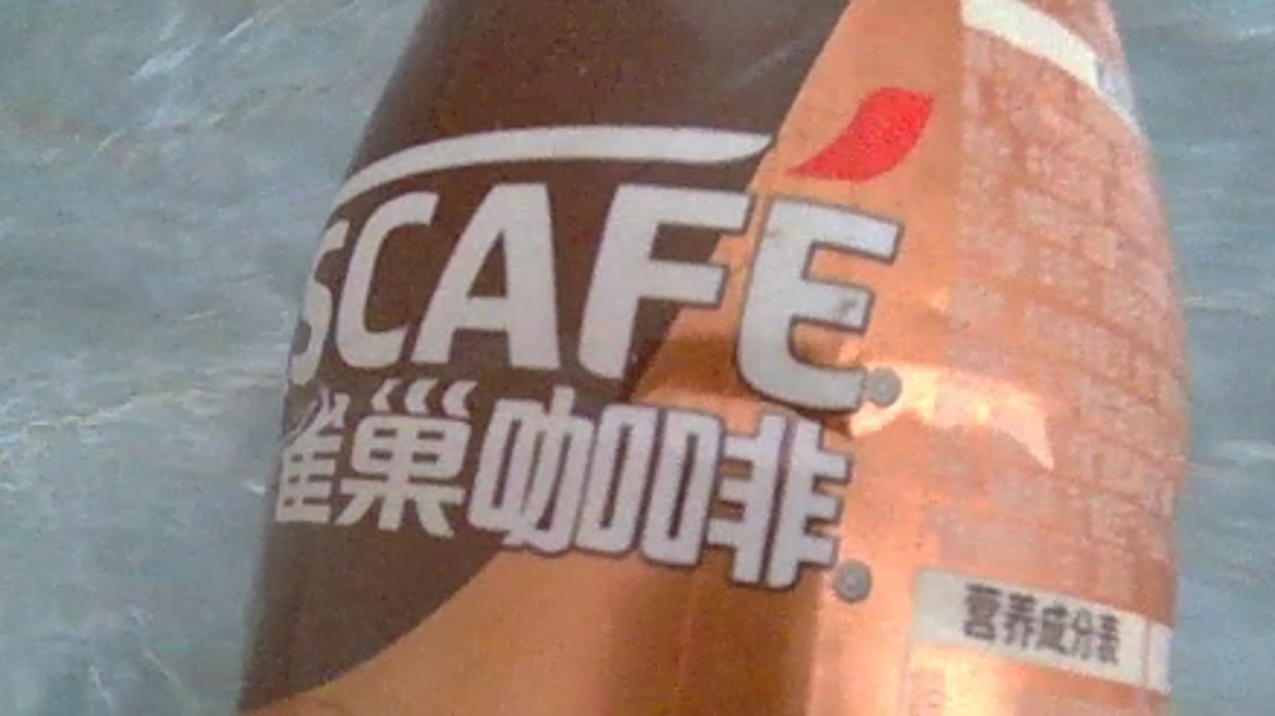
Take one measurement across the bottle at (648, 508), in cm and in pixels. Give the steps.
True size ≈ 5.2 cm
Opposite edges: (273, 488), (1171, 536)
Apparent size = sqrt((1171 - 273)^2 + (536 - 488)^2) = 899 px
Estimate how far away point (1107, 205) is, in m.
0.065
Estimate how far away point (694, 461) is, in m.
0.055
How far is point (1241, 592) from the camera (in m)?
0.276
